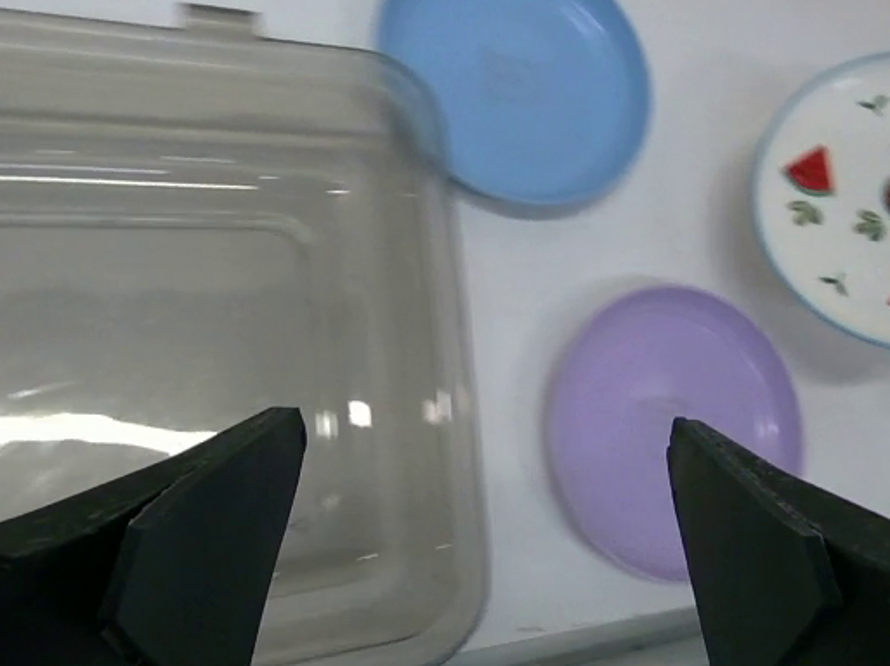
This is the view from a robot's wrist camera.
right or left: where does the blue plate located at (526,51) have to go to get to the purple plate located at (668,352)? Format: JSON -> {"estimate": "right"}
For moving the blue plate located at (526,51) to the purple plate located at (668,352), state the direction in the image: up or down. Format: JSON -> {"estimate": "down"}
